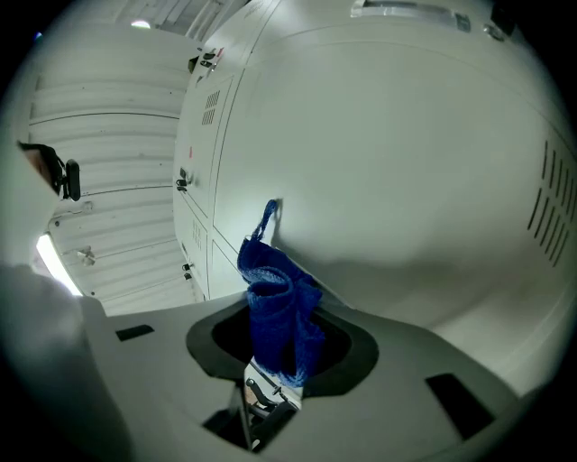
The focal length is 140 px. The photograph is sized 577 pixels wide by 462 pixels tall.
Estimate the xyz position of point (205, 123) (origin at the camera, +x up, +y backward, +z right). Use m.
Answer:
(0.211, -0.211, -0.166)

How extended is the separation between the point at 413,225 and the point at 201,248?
387 millimetres

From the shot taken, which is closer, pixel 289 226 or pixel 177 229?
pixel 289 226

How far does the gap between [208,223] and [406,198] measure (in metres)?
0.29

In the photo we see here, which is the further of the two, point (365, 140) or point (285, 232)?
point (285, 232)

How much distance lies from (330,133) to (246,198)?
0.11m

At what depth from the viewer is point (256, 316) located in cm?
7.5

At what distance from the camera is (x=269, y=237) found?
0.466 ft

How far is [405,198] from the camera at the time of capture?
65mm

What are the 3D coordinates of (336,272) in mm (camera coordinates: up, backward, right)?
(-36, -101, 39)

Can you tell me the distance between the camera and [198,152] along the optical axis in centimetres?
24.3

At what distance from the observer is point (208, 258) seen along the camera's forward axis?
0.932 ft

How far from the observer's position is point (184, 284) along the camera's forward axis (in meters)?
1.99

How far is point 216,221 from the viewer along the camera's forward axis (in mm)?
220

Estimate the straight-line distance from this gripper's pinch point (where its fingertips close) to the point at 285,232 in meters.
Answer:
0.05

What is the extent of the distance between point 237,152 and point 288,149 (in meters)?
0.08

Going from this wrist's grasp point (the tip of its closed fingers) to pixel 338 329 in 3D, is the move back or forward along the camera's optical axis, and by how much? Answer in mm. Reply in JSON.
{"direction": "back", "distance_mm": 44}

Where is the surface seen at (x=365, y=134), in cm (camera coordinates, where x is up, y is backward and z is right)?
(5.9, -7.1, 5.0)

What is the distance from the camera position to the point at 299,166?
0.10 metres

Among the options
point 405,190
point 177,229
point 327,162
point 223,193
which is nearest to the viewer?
point 405,190

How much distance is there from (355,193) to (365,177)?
1.2cm

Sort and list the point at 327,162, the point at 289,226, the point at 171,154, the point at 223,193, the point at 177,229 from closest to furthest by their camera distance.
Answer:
the point at 327,162
the point at 289,226
the point at 223,193
the point at 177,229
the point at 171,154

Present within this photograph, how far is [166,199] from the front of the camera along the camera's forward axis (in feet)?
4.19

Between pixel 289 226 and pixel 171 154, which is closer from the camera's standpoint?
pixel 289 226

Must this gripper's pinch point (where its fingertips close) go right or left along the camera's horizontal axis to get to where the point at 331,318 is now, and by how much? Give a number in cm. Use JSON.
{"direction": "right", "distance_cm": 3.3}

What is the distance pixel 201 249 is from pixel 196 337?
32.1 cm

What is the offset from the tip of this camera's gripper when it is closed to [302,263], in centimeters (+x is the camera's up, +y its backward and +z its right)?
(2.0, -1.5, 2.1)
